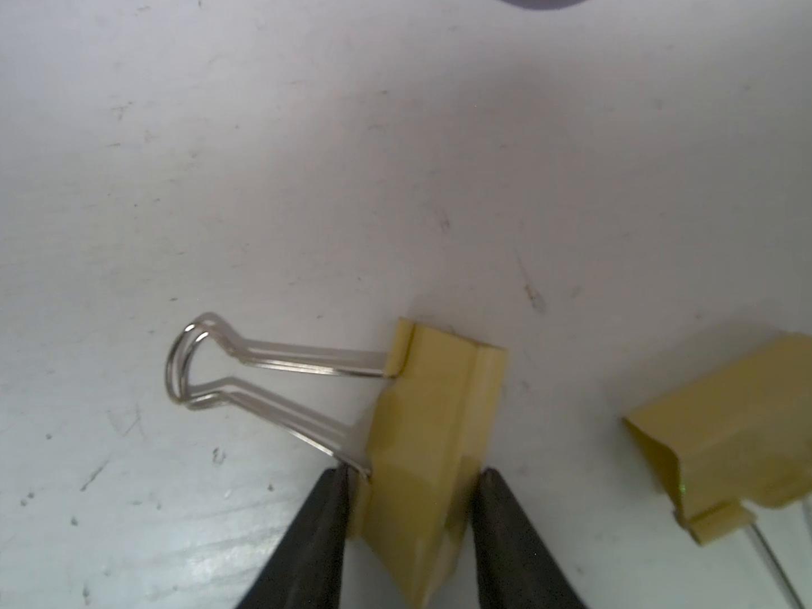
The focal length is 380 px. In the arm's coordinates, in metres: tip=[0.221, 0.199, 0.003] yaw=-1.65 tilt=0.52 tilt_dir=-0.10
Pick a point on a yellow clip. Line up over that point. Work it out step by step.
Yellow clip: pixel (418, 468)
Where the gripper would land: (408, 487)
Gap right in the image ≈ 0.002 m
Gap up in the image ≈ 0.011 m
Image right, in the arm's axes = (cos(yaw), sin(yaw)) = (cos(-1.65), sin(-1.65)) = (-0.079, -0.997)
Image up, in the arm's axes = (-sin(yaw), cos(yaw)) = (0.997, -0.079)
Move = gap right · image right + gap up · image up = 0.002 · (-0.079, -0.997) + 0.011 · (0.997, -0.079) = (0.011, -0.003) m
Target = tip + move = (0.221, 0.199) + (0.011, -0.003) = (0.232, 0.196) m
Length of the move = √(0.011² + (-0.003)²) = 0.011 m
Lined up already (within 0.02 m)? 0.011 < 0.02, so yes
